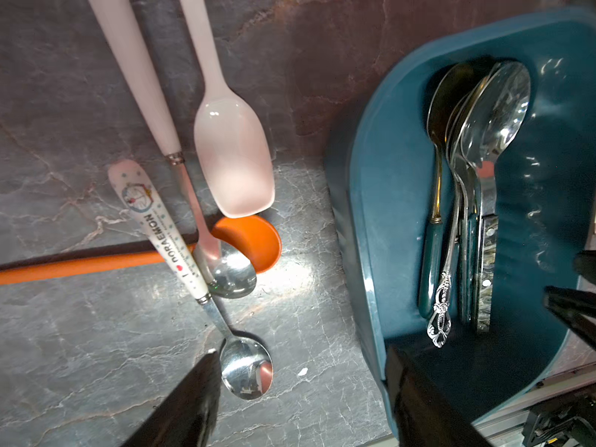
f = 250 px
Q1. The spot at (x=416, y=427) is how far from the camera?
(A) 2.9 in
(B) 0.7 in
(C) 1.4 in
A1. A

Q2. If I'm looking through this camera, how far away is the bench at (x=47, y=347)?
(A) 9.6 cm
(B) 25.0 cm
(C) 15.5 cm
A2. C

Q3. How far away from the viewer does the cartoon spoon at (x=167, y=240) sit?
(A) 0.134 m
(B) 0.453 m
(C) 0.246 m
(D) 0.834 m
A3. A

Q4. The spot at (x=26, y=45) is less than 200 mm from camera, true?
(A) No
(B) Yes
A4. B

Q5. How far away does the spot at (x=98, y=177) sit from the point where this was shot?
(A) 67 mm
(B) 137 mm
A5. B

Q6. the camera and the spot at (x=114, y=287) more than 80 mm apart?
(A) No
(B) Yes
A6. B

